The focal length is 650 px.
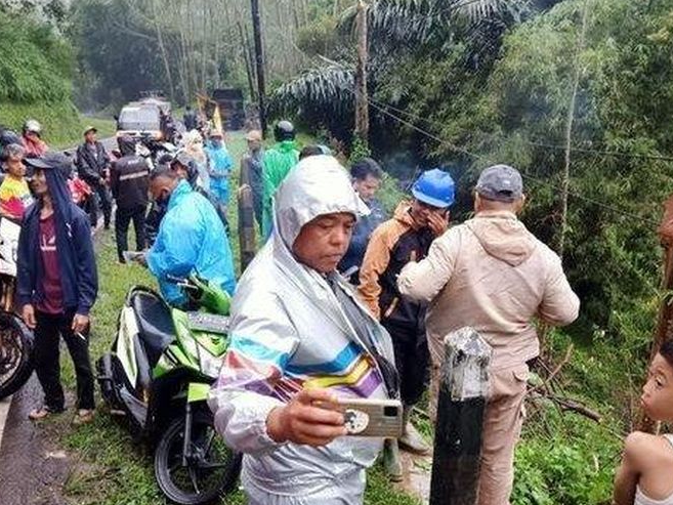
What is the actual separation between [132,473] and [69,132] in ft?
102

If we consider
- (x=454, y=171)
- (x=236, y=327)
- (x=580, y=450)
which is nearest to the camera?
(x=236, y=327)

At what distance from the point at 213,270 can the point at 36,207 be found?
1.08m

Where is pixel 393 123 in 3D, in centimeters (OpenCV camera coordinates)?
(154, -346, 1757)

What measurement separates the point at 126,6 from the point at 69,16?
19.9ft

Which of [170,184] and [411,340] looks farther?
[170,184]

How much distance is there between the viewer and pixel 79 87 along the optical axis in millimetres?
47584

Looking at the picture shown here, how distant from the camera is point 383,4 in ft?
56.5

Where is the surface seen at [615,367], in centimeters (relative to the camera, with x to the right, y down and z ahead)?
(365, 150, 859)

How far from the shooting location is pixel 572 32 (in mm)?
11084

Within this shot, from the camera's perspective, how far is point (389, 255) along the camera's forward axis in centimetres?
348

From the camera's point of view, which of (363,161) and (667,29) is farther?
(667,29)

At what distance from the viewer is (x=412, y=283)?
9.41ft

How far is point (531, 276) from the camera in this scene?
111 inches

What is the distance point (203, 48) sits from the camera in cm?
4547

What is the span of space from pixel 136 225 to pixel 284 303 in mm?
7013

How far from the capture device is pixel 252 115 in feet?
87.7

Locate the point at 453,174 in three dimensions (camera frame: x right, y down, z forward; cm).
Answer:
(248, -165, 1390)

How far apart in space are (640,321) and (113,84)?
47180 millimetres

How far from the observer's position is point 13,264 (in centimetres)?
480

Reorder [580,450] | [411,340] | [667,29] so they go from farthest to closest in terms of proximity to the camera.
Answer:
[667,29] → [580,450] → [411,340]

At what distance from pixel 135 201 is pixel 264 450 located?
6914 mm

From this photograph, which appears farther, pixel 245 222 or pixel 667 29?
pixel 667 29
